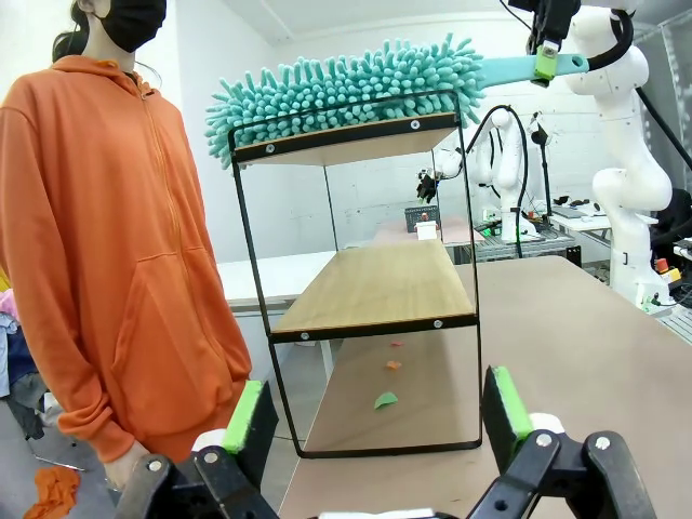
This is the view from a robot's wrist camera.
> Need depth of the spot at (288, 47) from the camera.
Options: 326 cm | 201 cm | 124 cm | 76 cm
326 cm
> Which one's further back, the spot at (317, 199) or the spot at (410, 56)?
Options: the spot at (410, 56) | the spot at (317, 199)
the spot at (317, 199)
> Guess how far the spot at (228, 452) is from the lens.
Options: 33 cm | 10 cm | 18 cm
10 cm
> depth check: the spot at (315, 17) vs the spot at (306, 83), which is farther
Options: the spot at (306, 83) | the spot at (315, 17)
the spot at (315, 17)
